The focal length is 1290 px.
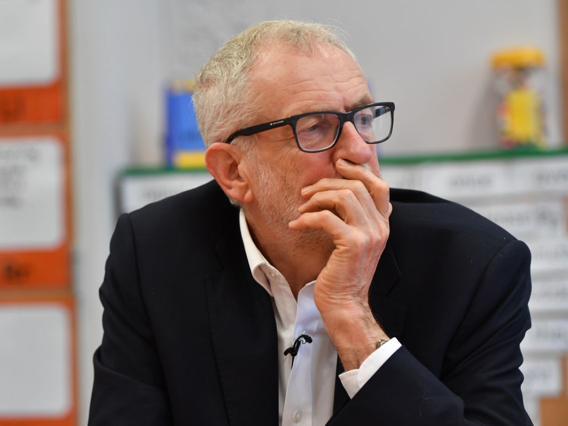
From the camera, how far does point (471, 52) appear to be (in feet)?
19.1

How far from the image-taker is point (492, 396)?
2518mm

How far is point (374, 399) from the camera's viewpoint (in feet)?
7.95

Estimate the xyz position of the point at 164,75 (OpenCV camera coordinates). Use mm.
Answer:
(-588, -679, 6358)

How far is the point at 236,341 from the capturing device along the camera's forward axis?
276 cm

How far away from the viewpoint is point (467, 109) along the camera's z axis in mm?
5844

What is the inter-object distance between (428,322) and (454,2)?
134 inches

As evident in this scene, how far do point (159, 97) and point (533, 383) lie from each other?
7.89ft

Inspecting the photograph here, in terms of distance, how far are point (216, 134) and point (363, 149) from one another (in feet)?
1.51

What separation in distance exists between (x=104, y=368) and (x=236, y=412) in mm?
324

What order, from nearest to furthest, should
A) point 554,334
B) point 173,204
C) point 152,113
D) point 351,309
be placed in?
point 351,309, point 173,204, point 554,334, point 152,113

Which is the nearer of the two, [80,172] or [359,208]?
[359,208]

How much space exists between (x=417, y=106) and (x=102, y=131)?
1461 mm

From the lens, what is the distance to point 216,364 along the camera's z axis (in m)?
2.77

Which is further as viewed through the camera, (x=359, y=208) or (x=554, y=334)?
(x=554, y=334)

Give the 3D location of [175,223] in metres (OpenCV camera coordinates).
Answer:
(-0.26, 0.03, 3.06)

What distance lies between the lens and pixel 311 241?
2.79 m

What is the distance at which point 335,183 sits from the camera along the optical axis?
8.61 ft

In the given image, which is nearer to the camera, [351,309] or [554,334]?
[351,309]

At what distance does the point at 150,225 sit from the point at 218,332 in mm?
400

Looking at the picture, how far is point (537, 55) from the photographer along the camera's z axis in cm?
539

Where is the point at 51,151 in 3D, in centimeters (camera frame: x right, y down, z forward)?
(-99, -26, 551)

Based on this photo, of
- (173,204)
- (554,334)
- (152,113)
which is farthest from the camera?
(152,113)
